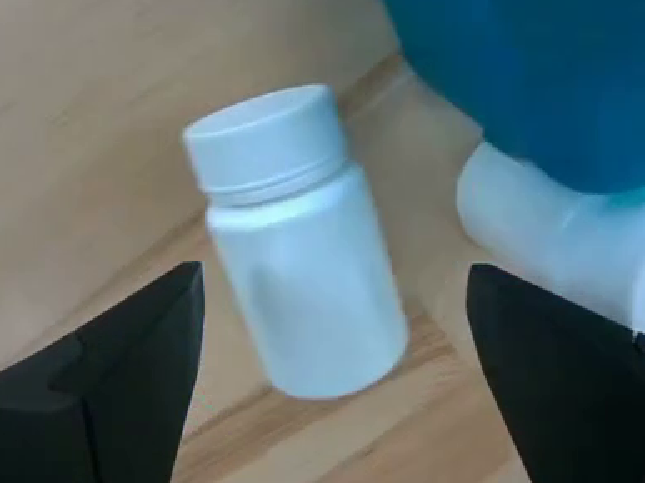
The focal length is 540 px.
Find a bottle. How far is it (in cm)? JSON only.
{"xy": [294, 230], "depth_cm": 11.1}
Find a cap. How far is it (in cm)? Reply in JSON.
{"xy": [269, 145], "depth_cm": 10.8}
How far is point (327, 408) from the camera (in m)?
0.177
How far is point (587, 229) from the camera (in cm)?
10.5
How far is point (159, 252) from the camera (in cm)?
15.4
